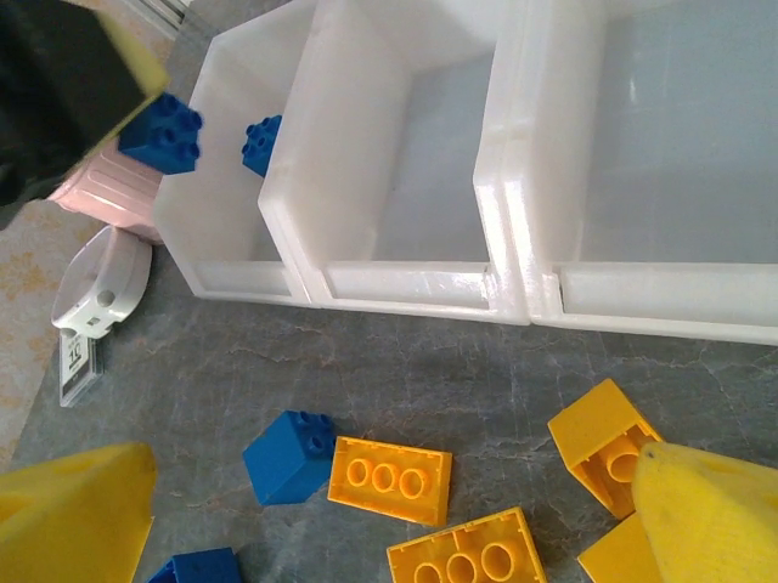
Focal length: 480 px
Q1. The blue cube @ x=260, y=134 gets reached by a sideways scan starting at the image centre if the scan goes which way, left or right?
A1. Left.

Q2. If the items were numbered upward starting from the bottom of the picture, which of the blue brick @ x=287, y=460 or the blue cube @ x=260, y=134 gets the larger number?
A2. The blue cube.

